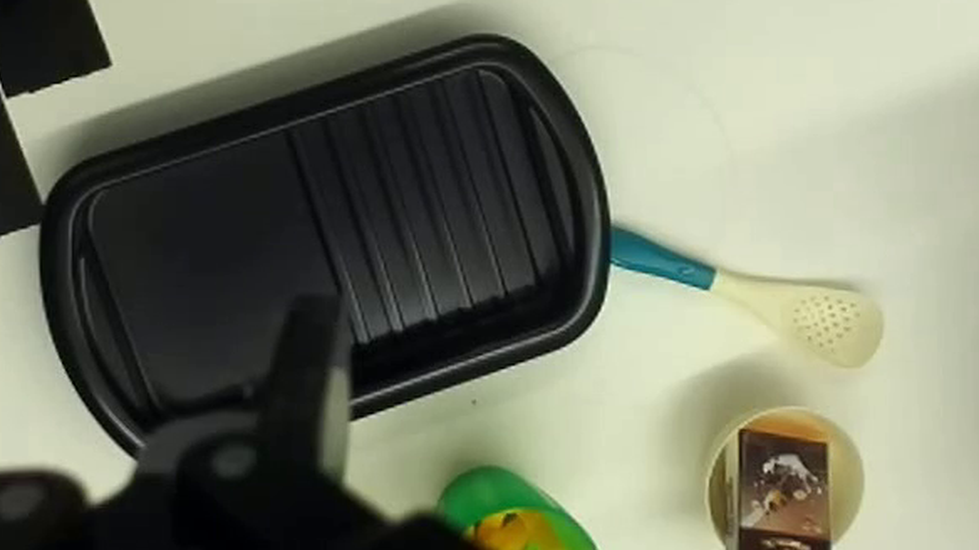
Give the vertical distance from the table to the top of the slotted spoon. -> It reaches 1.6 centimeters.
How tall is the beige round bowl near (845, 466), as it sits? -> It stands 4.2 centimeters high.
